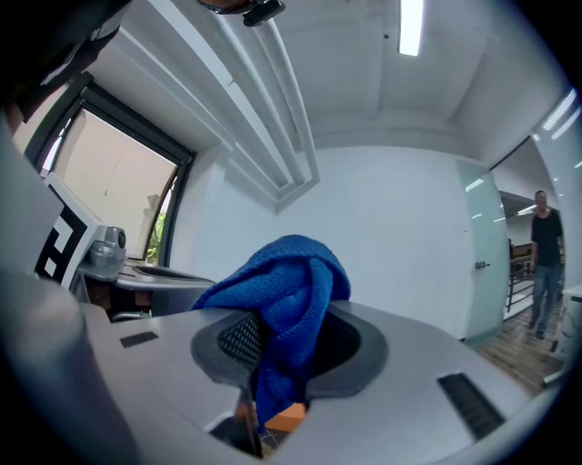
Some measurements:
Need depth of the spot at pixel x=244, y=177 from the camera. Roughly is fine. Answer: 1.1 m
Need depth of the spot at pixel x=273, y=200 from the camera. Roughly is fine. Answer: 1.6 m
Need depth of the spot at pixel x=341, y=202 from the camera. Roughly is fine. Answer: 1.4 m
Need depth of the spot at pixel x=402, y=178 from the camera. Roughly is fine. Answer: 1.3 m
